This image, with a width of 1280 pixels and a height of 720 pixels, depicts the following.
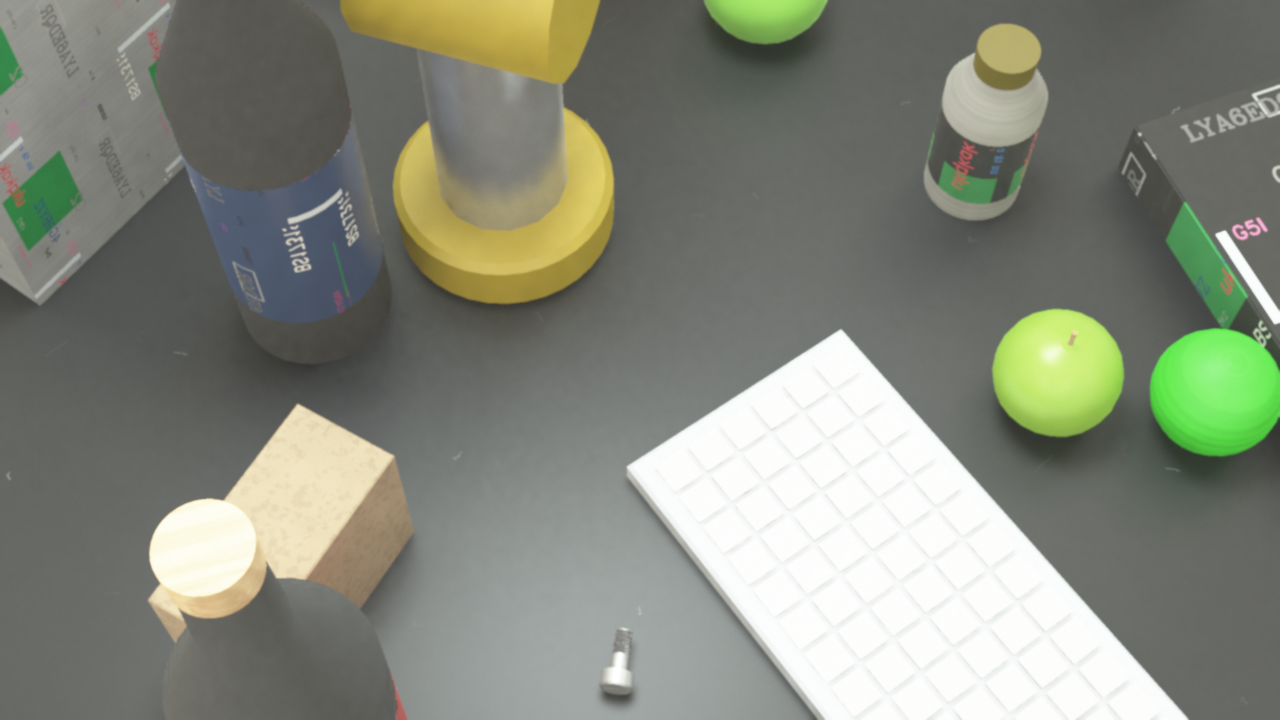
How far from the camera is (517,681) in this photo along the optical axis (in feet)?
2.630

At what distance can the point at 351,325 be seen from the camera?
0.865m

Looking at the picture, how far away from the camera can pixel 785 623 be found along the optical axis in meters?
0.798

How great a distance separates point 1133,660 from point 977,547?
8.4 cm

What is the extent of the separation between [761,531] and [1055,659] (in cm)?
14.3

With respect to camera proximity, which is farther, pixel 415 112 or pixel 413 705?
pixel 415 112

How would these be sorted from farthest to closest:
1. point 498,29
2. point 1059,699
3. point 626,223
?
point 626,223
point 1059,699
point 498,29

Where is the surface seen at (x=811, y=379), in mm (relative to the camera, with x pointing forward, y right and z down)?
(859, 83, 9)

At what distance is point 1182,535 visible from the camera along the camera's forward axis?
2.749 feet

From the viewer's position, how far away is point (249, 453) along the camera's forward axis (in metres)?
0.857

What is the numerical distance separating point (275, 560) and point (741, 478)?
0.221 metres

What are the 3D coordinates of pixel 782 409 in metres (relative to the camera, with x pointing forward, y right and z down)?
(0.851, 0.068, 0.024)

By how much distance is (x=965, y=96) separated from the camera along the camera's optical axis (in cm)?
85.9

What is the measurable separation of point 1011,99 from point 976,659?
26.7cm

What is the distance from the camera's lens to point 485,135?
0.811m

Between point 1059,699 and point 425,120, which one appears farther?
point 425,120

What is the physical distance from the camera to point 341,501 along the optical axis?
0.756 m

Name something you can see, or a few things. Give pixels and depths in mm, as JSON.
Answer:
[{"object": "ball", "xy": [1216, 392], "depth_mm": 813}, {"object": "bolt", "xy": [618, 670], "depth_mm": 788}]
